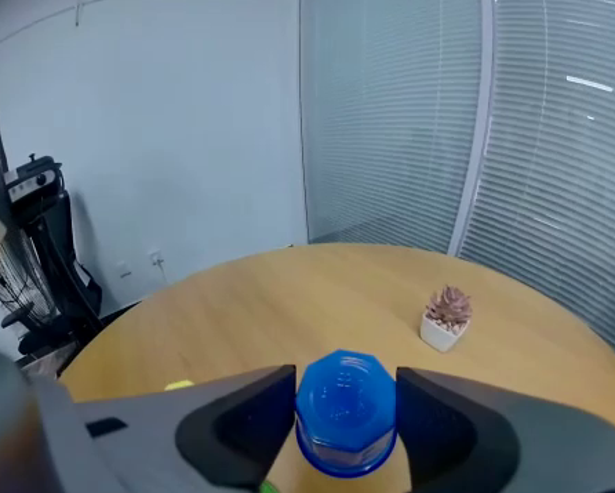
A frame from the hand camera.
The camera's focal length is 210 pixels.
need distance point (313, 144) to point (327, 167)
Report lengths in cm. 20 centimeters
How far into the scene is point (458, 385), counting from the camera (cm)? 5 centimeters
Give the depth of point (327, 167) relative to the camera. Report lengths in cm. 121 centimeters
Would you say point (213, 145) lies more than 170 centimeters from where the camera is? No
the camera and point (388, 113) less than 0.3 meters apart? No
